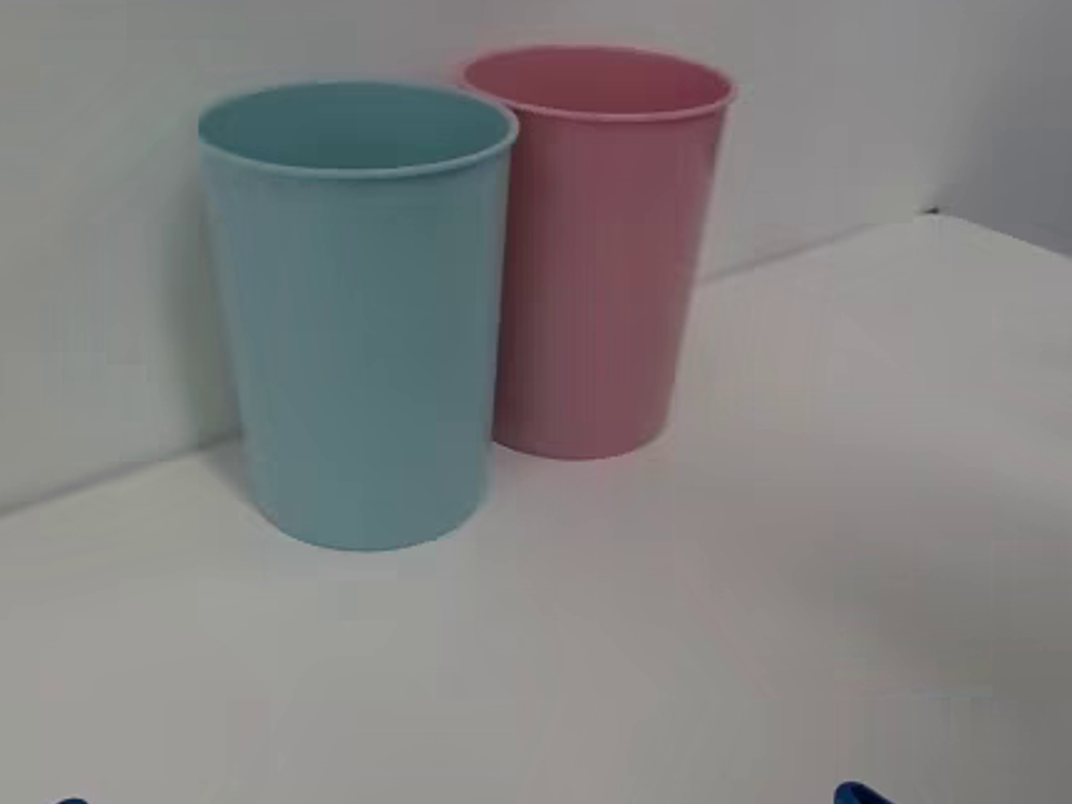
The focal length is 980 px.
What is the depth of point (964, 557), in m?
0.54
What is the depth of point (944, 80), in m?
0.86
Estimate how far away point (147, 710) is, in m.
0.46
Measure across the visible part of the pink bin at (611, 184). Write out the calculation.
Actual size ≈ 26.3 cm
Edges: (599, 48), (599, 455)
Size in pixels = 455 − 48 = 407 px
